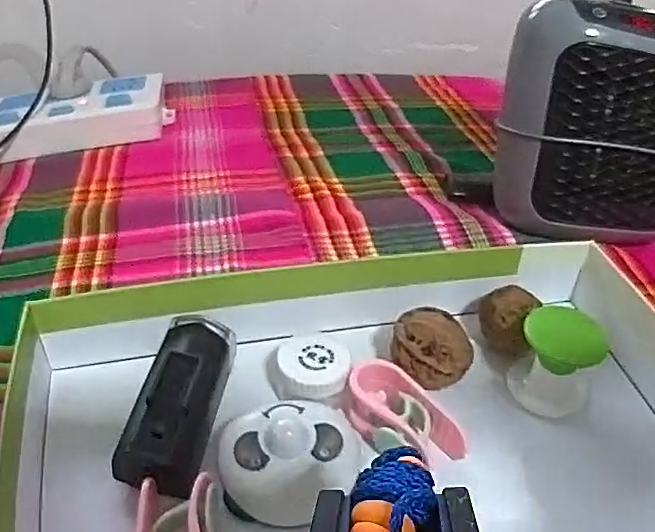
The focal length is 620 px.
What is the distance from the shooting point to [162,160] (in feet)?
1.25

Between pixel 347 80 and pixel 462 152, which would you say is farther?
pixel 347 80

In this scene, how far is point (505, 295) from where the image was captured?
24.3 centimetres

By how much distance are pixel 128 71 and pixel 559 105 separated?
42.0 cm

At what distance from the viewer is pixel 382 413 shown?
0.20 metres

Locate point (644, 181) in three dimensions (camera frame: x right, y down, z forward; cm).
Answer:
(16.4, -4.9, 29.1)

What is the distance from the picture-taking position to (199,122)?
43.5 cm

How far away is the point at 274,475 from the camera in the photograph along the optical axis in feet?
0.58

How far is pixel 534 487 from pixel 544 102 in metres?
0.18

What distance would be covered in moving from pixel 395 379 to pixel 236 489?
6.9cm

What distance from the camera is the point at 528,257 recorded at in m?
0.26

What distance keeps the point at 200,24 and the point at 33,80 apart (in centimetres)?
16.9

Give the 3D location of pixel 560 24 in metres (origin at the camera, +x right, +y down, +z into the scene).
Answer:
(0.106, -0.118, 0.261)

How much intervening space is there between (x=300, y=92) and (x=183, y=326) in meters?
0.32

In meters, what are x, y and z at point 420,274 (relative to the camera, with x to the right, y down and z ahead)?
(0.037, 0.003, 0.247)

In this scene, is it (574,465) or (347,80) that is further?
(347,80)

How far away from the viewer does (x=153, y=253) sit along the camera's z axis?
0.30m

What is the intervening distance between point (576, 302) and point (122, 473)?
0.694 ft

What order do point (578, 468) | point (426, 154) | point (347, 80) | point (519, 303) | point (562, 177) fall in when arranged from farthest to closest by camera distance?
point (347, 80) → point (426, 154) → point (562, 177) → point (519, 303) → point (578, 468)

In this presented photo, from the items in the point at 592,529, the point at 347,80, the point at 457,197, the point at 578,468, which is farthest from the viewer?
the point at 347,80

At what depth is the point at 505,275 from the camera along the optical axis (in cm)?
25.9

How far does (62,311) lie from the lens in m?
0.21
